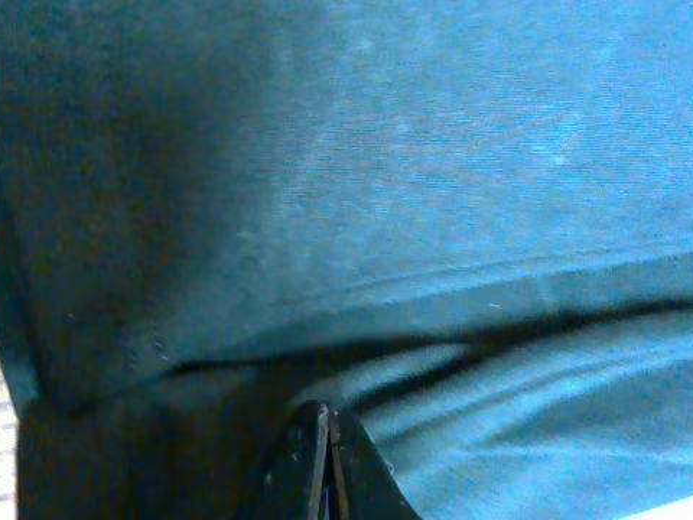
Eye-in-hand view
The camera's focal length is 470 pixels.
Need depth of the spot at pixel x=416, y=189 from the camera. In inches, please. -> 4.5 inches
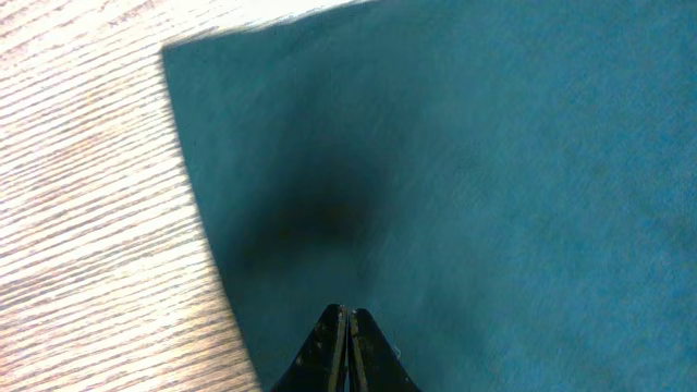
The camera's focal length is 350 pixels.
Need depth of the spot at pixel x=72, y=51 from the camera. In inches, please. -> 5.5 inches
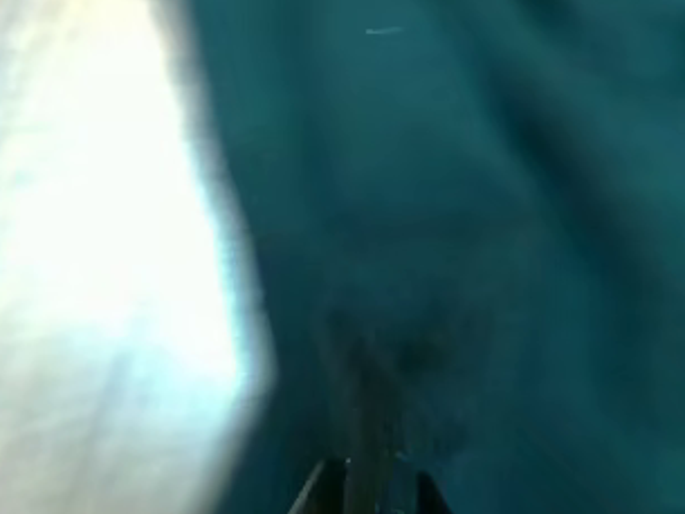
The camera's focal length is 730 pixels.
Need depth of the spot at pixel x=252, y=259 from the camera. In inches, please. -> 6.2 inches
